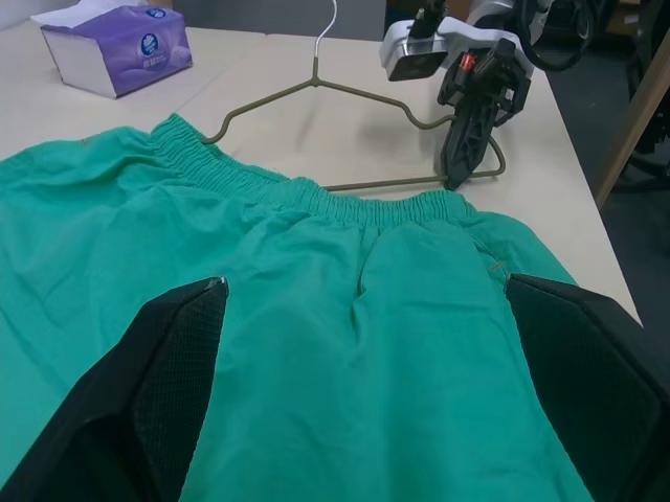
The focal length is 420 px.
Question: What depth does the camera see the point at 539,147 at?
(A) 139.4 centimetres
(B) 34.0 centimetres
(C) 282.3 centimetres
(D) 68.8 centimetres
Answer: B

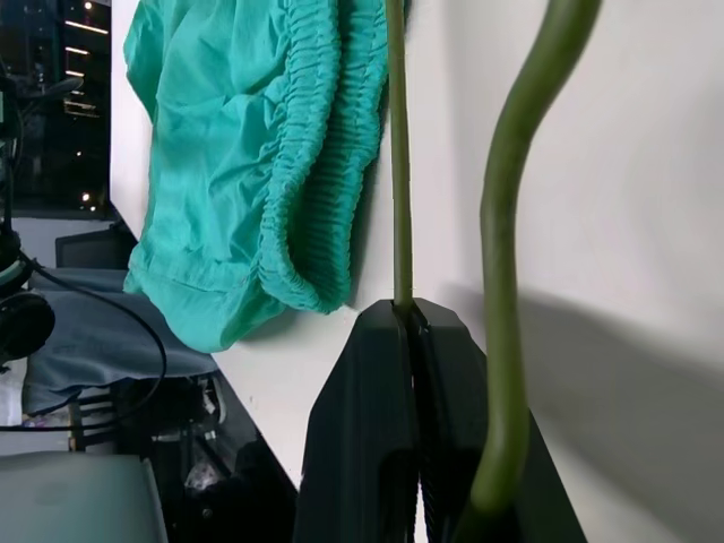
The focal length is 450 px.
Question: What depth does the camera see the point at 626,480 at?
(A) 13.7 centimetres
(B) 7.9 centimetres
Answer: B

